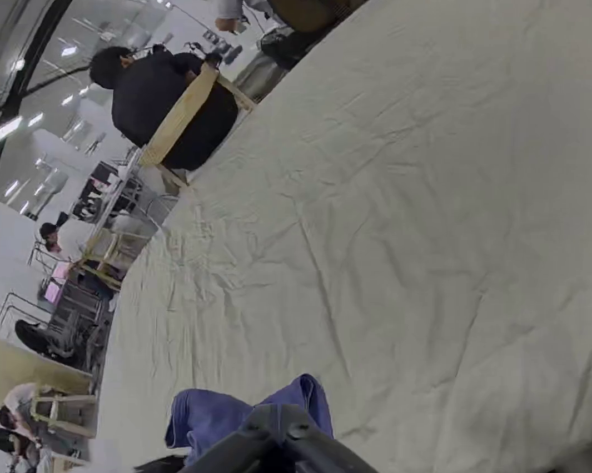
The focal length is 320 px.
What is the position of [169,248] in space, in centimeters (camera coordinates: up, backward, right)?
(-3.4, -99.1, -41.8)

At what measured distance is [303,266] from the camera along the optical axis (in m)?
0.456

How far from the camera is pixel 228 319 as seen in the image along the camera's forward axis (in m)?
0.531

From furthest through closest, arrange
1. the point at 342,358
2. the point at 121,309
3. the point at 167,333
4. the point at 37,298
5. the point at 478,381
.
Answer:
the point at 37,298, the point at 121,309, the point at 167,333, the point at 342,358, the point at 478,381

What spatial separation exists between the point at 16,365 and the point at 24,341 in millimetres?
488

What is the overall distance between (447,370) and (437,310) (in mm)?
59

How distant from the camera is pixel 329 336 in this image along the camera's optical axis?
360 millimetres

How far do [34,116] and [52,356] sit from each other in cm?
585.5

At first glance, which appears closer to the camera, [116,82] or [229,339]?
[229,339]

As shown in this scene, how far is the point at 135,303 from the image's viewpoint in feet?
3.321

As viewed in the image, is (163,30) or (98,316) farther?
(163,30)

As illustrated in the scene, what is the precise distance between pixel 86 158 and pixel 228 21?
6.891m

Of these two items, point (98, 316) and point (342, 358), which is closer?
point (342, 358)

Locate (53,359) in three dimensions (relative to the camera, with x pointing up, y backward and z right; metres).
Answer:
(-1.418, -2.864, -2.945)

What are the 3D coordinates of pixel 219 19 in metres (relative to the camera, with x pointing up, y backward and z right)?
(1.090, -1.309, -0.358)

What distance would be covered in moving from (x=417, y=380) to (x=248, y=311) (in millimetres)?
309

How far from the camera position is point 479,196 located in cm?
30.5

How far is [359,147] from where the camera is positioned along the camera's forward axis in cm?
50.3

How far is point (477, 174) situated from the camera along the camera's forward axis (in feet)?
1.047

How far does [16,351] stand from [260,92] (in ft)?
11.172

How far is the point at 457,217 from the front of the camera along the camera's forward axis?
0.314 m

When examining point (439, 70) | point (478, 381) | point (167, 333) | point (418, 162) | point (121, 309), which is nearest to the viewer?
point (478, 381)

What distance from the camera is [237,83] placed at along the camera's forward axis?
1.926 meters
